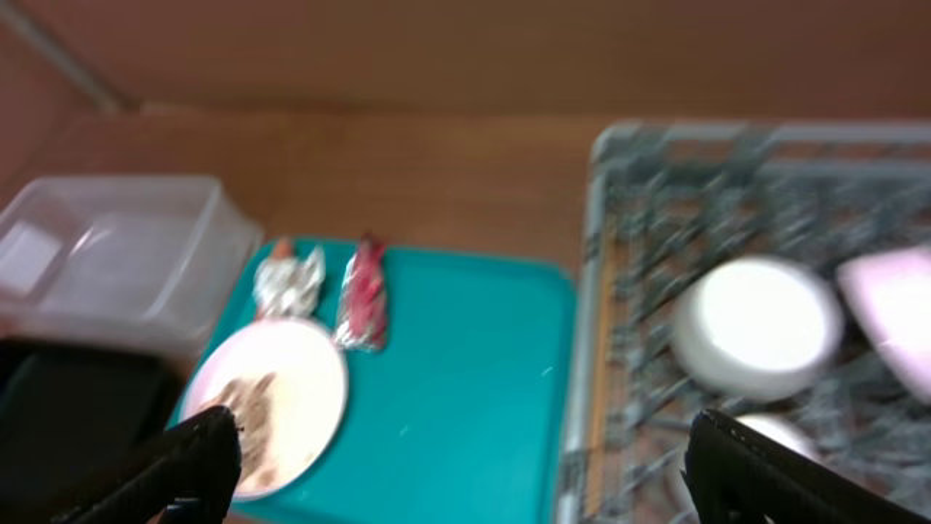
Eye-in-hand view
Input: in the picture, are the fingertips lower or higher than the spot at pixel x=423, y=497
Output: Higher
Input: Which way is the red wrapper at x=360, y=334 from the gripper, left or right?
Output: Left
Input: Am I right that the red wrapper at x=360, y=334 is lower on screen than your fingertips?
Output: No
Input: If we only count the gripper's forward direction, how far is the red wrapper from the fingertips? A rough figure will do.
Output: 14 inches
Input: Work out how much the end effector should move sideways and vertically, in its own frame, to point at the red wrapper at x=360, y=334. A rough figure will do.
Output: Left by 4 inches, down by 8 inches
